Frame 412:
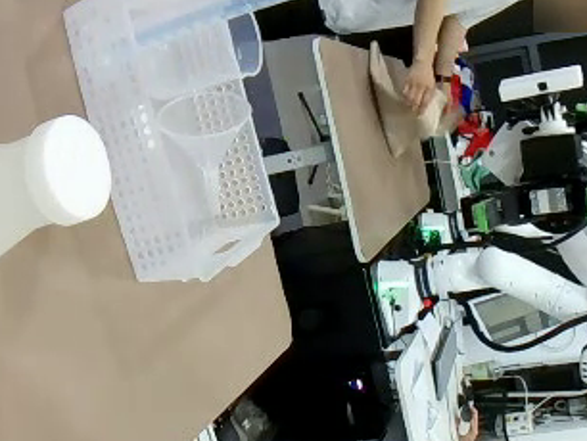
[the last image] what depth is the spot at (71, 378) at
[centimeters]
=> Roughly 53 centimeters from the viewpoint.
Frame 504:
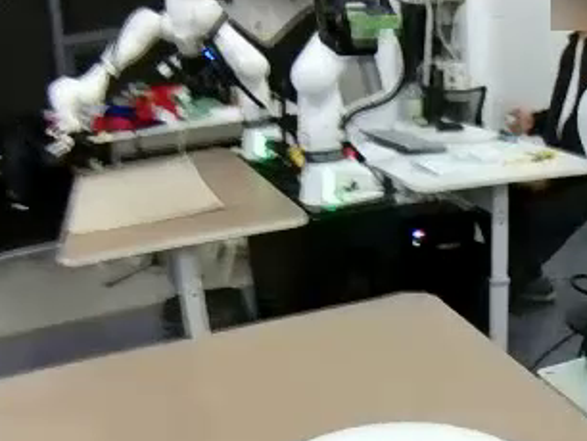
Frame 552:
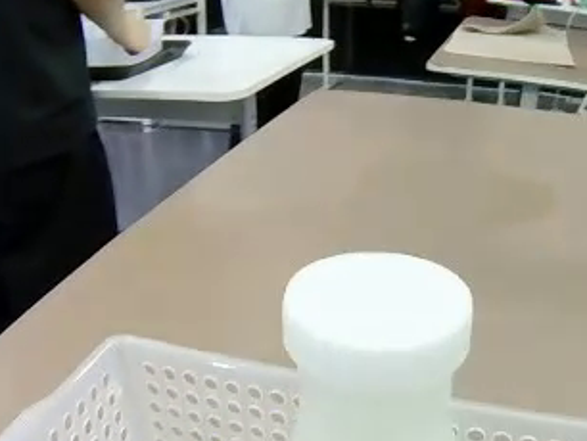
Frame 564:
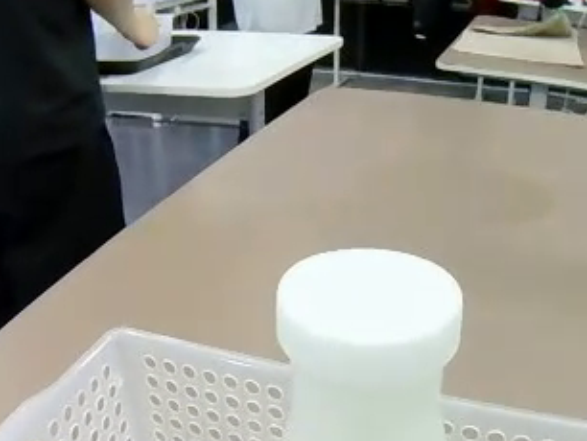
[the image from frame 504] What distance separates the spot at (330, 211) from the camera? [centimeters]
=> Around 177 centimeters.
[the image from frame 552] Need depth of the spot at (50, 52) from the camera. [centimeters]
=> The spot at (50, 52) sits about 92 centimeters away.
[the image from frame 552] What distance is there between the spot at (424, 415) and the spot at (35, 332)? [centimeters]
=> Estimated: 40 centimeters.
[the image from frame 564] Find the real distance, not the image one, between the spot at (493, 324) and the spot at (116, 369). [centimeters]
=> It comes to 28 centimeters.
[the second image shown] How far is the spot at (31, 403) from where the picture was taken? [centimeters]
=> About 69 centimeters.
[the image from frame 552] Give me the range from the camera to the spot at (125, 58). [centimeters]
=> 135 centimeters or so.
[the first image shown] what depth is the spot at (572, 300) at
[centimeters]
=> About 174 centimeters from the camera.
